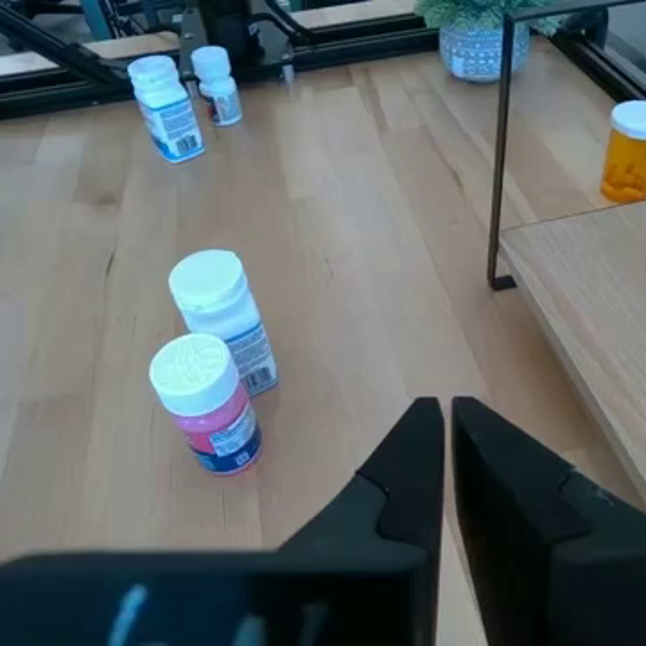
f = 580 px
which way to nudge the arm for the orange bottle located at column 641, row 117, left or right

Right

how much further forward from the gripper tips to the orange bottle located at column 641, row 117

354 mm

In the gripper frame, how far must I translate up or down so I'm aligned with the orange bottle located at column 641, row 117?

Up: 47 mm

